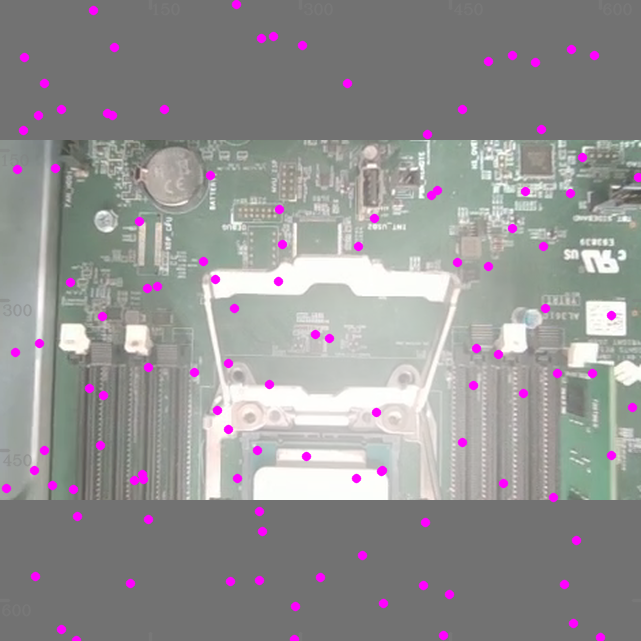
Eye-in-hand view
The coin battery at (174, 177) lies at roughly 0.178 m from the camera.
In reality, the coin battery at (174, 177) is 0.022 m wide.
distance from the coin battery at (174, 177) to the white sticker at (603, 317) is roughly 0.150 m
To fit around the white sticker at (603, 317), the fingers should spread 0.014 m.
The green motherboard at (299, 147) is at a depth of 0.185 m.
